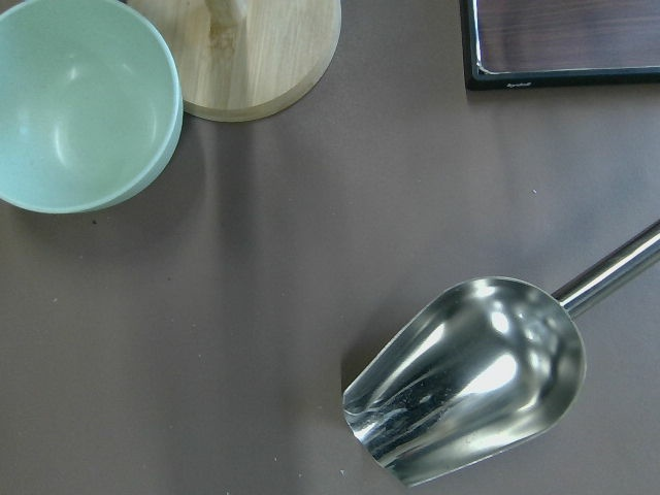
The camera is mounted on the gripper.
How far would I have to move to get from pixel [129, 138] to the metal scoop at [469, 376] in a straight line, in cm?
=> Close to 27.5cm.
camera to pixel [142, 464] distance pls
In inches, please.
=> 12.3in or so.
